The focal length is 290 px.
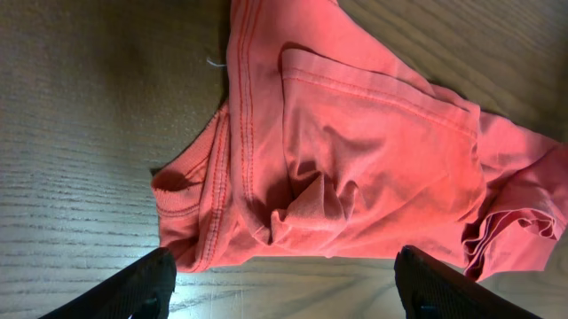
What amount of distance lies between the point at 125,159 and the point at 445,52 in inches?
10.82

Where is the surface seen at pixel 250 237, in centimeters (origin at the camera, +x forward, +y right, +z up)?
(17.9, -2.2, -4.8)

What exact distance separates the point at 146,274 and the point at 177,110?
11.6 cm

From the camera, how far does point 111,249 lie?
6.65 inches

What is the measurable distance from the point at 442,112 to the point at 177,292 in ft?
0.78

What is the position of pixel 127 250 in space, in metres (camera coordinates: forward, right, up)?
(0.173, -0.096, -0.055)

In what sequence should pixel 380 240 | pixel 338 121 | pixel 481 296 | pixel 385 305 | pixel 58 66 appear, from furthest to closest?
pixel 385 305, pixel 380 240, pixel 338 121, pixel 58 66, pixel 481 296

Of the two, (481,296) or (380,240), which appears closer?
(481,296)

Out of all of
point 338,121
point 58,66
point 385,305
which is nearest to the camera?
point 58,66

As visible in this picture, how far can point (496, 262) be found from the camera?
1.083 ft

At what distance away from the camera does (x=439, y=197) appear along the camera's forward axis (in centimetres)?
24.0

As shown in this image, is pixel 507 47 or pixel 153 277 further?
pixel 507 47

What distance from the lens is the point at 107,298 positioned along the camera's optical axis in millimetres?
61

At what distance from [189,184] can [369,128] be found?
0.424 ft

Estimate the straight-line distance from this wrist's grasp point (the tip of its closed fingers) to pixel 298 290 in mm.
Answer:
159

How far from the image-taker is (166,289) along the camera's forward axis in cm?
8.9

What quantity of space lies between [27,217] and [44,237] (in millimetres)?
13

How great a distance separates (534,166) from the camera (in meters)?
0.33

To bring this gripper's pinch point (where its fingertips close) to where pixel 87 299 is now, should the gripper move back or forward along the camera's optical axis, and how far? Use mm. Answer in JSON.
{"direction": "back", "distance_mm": 35}

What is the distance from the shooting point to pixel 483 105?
0.30m

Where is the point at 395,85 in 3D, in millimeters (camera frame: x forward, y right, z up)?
(209, 79, 54)

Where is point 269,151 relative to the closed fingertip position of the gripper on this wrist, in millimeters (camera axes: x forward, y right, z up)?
(81, -9, 39)

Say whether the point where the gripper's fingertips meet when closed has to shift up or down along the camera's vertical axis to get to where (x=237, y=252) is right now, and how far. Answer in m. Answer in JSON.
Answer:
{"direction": "down", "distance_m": 0.025}

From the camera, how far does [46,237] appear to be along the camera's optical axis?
154mm

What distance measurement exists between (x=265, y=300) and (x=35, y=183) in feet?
0.55

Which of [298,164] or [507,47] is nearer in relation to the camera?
[298,164]

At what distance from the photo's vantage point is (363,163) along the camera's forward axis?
0.20 m
